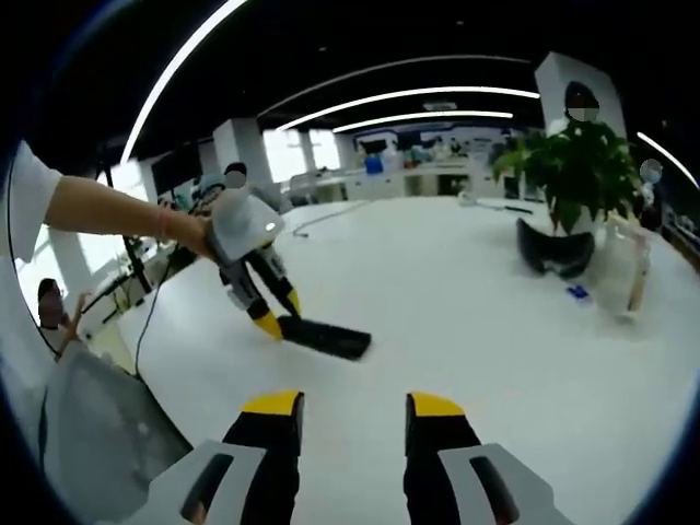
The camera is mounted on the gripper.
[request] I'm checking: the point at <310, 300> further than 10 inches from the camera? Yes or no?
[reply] Yes.
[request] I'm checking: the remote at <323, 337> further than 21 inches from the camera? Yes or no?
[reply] No.
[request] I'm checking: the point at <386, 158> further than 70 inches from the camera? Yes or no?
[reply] Yes.
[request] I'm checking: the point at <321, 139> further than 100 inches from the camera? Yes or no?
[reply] Yes.
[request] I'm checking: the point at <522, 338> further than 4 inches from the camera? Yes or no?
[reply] Yes.
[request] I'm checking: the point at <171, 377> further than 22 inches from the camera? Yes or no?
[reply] No.
